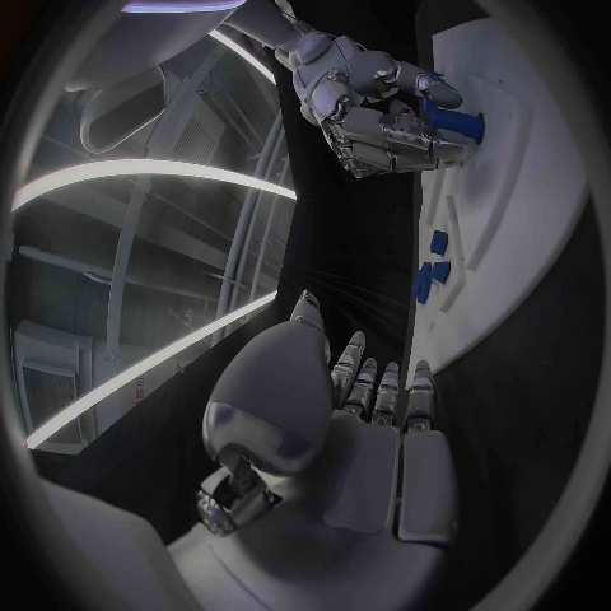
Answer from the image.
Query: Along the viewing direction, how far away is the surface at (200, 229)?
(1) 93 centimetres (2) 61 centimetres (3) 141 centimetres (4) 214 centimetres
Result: 4
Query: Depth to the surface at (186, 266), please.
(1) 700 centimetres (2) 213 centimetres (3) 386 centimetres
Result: 2
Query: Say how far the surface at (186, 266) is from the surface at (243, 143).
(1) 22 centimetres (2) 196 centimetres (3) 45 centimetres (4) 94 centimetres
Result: 2
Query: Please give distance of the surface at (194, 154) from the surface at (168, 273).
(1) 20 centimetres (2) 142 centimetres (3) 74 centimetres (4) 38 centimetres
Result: 2
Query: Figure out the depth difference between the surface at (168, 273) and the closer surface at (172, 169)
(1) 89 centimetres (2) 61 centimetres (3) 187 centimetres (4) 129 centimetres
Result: 1
